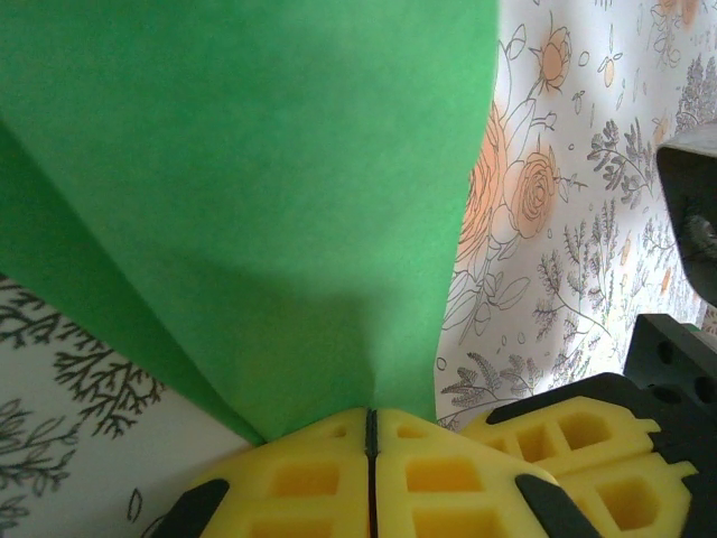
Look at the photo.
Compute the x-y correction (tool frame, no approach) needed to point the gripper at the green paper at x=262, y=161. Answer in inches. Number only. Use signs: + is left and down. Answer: (0.6, -2.3)
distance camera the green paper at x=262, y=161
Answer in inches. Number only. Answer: 2.5
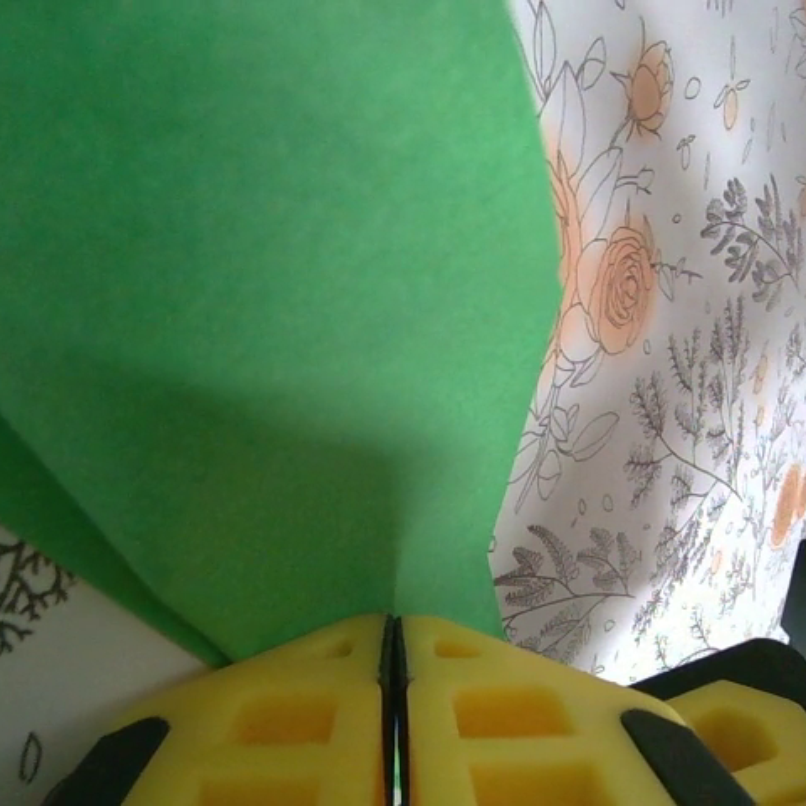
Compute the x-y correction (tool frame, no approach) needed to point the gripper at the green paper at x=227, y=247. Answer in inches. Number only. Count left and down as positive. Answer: (0.7, -2.3)
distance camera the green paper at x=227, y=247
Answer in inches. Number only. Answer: 2.6
